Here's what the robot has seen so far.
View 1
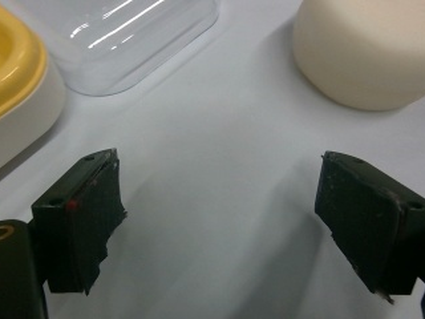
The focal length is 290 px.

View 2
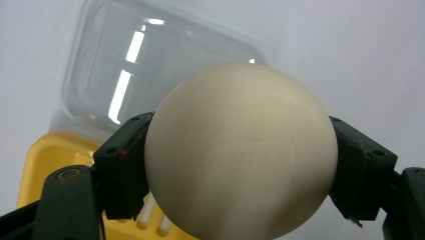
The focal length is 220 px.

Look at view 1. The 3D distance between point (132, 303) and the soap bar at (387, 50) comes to 121mm.
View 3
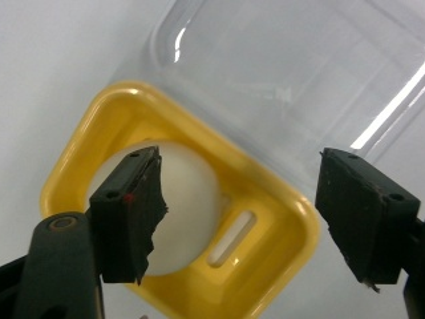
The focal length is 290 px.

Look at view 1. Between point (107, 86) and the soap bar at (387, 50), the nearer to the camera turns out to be the soap bar at (387, 50).
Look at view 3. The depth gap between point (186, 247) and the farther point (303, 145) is 32mm.
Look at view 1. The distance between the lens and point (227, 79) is 138mm.
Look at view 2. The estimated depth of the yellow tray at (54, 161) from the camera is 149mm.
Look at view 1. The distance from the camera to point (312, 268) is 103mm.
